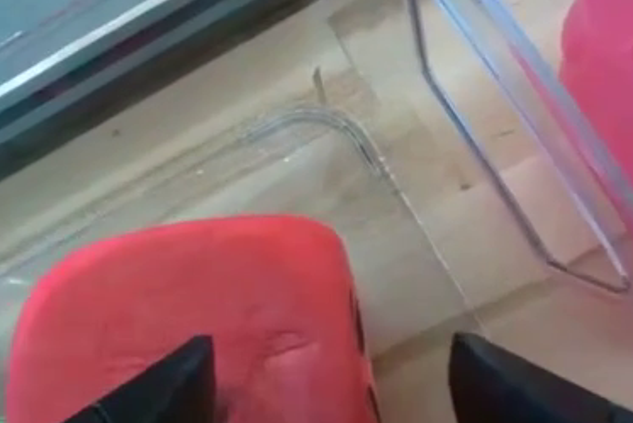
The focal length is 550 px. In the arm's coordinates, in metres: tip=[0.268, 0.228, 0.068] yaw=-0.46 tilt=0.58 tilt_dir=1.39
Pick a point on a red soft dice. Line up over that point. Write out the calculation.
Red soft dice: pixel (231, 357)
Where the gripper would land: (337, 356)
Offset right in the image ≈ -0.022 m
Offset up in the image ≈ -0.001 m
Image right, in the arm's axes = (cos(yaw), sin(yaw)) = (cos(-0.46), sin(-0.46)) = (0.896, -0.444)
Image up, in the arm's axes = (-sin(yaw), cos(yaw)) = (0.444, 0.896)
Move = offset right × image right + offset up × image up = -0.022 × (0.896, -0.444) + (-0.001) × (0.444, 0.896) = (-0.020, 0.009) m
Goal = tip + move = (0.268, 0.228) + (-0.020, 0.009) = (0.248, 0.237) m
Length of the move = √((-0.020)² + 0.009²) = 0.022 m
Lined up before the move (within 0.02 m)? 0.022 ≥ 0.02, so no
